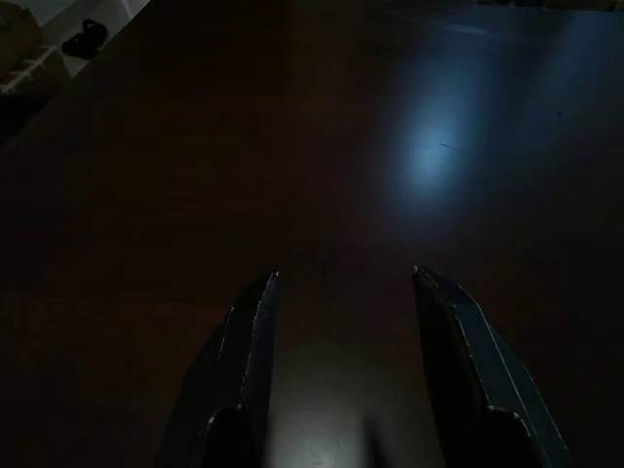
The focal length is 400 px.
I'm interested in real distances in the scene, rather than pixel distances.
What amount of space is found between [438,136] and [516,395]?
26.3 cm

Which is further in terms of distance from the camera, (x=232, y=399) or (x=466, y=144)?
(x=466, y=144)

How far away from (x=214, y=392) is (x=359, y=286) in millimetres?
132

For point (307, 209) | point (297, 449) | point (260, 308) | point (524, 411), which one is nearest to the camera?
point (524, 411)

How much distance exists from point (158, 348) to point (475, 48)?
1.405ft

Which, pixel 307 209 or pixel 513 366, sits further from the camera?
pixel 307 209

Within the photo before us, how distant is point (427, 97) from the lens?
1.135ft

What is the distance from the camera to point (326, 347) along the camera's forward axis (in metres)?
0.169

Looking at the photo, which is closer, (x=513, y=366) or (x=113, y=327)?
(x=513, y=366)

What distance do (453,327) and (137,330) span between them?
0.474ft

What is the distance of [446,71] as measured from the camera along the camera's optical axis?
1.256ft

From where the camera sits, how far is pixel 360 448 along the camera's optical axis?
14.2 centimetres

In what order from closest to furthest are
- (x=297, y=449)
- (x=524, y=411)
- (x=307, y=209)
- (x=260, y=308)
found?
1. (x=524, y=411)
2. (x=260, y=308)
3. (x=297, y=449)
4. (x=307, y=209)

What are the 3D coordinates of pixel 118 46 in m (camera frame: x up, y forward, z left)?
(0.192, 0.405, 0.202)

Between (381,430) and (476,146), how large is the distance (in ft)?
0.730

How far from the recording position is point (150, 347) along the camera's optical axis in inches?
6.63

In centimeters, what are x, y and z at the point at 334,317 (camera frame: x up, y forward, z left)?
(-3.8, 18.0, -0.9)

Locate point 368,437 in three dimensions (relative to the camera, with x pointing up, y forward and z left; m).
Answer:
(-0.075, 0.144, -0.019)

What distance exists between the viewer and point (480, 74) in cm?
38.0

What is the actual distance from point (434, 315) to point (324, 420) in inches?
3.22

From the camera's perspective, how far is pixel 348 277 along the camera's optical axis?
198 mm

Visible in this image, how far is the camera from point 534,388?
2.68 inches

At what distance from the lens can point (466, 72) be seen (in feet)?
1.256
